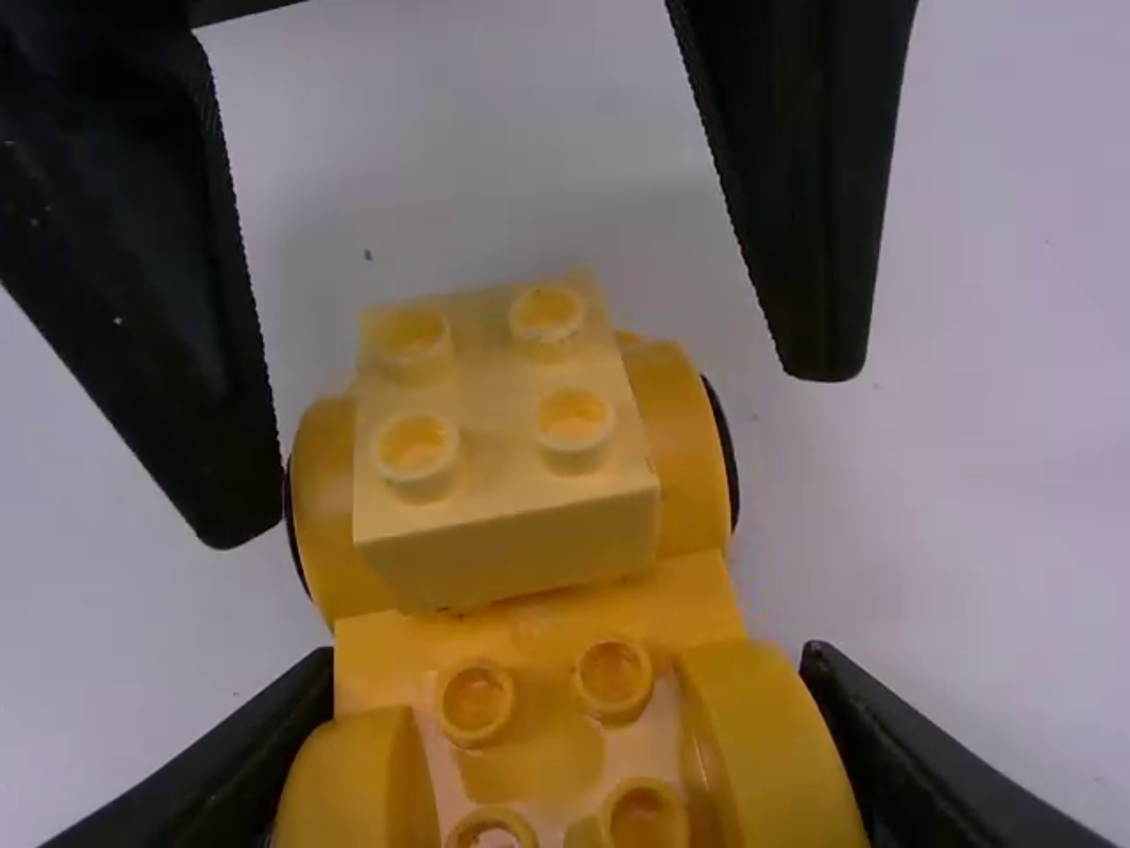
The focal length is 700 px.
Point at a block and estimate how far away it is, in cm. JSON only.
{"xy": [504, 469], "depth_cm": 7.6}
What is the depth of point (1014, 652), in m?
0.103
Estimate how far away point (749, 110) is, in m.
0.085
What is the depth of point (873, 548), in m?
0.112
